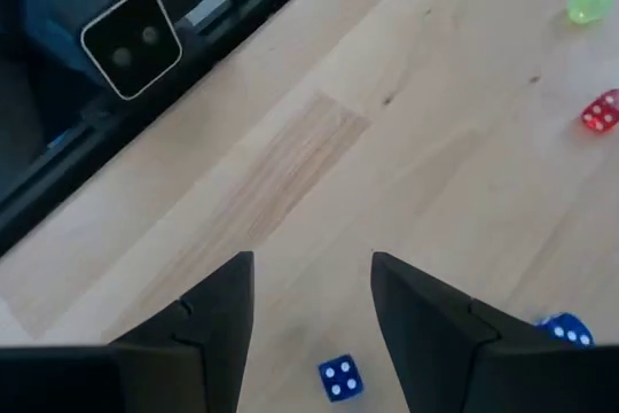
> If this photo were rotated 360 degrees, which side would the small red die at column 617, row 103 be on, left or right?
right
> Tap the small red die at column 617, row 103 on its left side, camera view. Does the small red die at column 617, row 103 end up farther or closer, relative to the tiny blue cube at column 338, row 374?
farther
